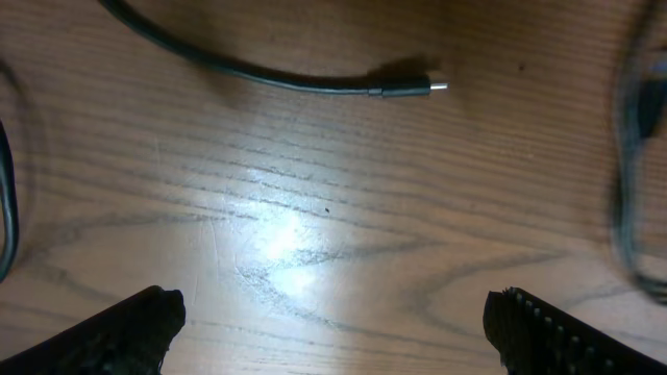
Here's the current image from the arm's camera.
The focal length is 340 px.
In this image, the depth of pixel (520, 349) is roughly 8.5 cm.
Judging by eye, pixel (285, 195) is 16.7 cm from the camera.
The segment joining pixel (463, 229) and pixel (285, 195) has a length of 9.8 cm.
Between pixel (460, 338) and pixel (416, 318), the distance is 3.8 cm.
Along the camera's viewing axis, pixel (38, 193) is 15.6 cm out.
The z-distance from the camera to pixel (463, 229) is 18.5 cm.
From the lens, pixel (166, 133) is about 15.0 cm away.
